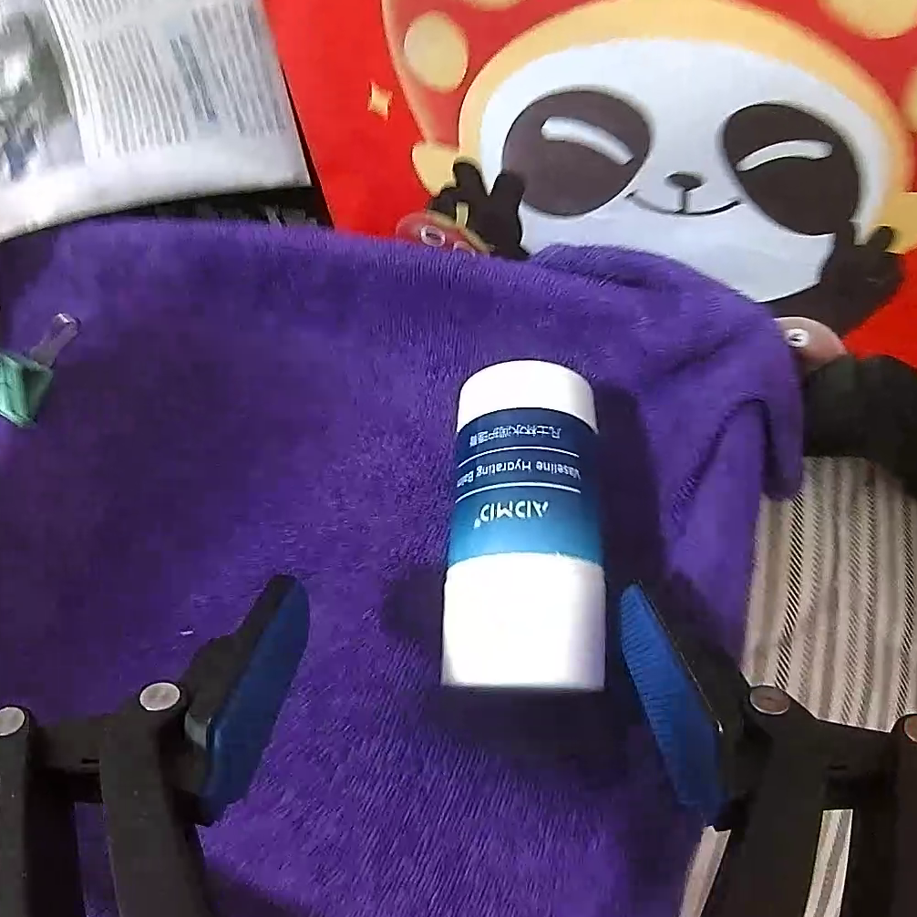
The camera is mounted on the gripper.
Operator: If the image were rotated by four quarter turns, would the purple towel at (248,411) sit on the right or left?
Robot: Left
Operator: Suppose a fan blew on the purple towel at (248,411) from the side that faces away from the centre of the picture. Which way would it get pushed, left or right?
Robot: Right
